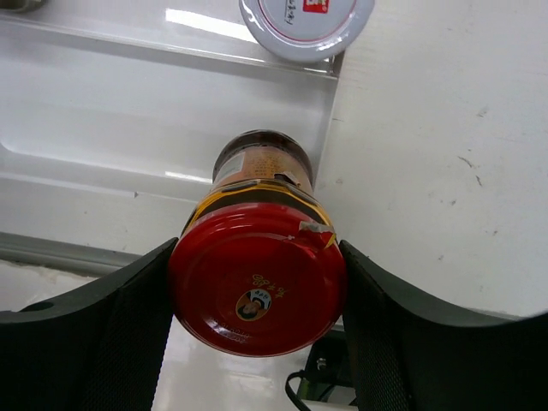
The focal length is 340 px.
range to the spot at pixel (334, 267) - 11 cm
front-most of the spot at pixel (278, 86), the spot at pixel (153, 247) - the spot at pixel (278, 86)
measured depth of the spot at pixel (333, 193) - 29 cm
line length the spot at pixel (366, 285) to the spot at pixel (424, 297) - 2 cm
